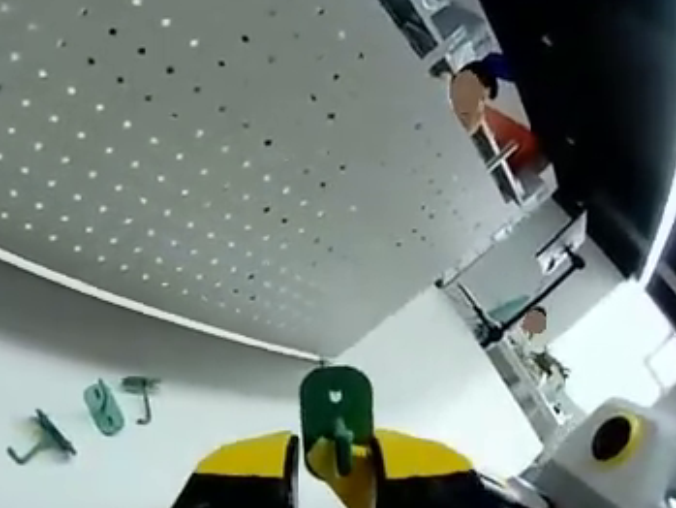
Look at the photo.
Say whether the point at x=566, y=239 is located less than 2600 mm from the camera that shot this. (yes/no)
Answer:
yes
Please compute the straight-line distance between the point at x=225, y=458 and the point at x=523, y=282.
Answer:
5408 mm
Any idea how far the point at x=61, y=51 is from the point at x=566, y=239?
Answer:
2292 mm
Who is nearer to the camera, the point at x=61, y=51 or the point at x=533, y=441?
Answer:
the point at x=61, y=51
